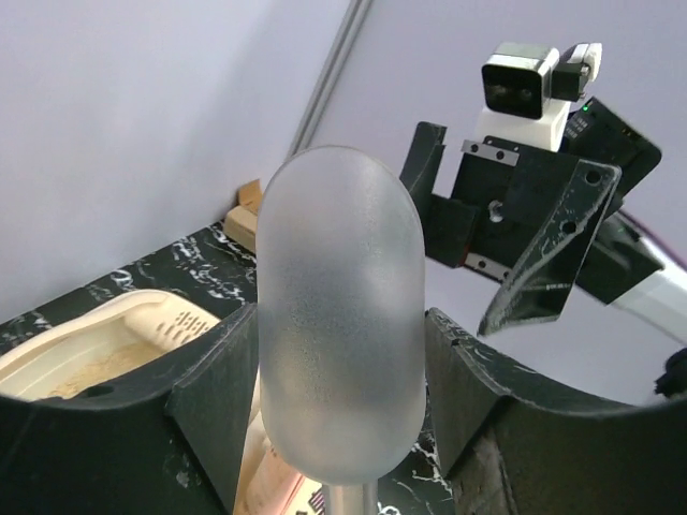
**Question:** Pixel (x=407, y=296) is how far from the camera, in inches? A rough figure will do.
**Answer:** 5

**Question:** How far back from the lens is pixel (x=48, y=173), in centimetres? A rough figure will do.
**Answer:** 47

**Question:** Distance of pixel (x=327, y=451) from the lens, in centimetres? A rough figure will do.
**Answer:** 13

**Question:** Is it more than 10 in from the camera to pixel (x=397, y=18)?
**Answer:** Yes

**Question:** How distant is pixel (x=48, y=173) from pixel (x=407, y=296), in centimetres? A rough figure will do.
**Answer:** 49

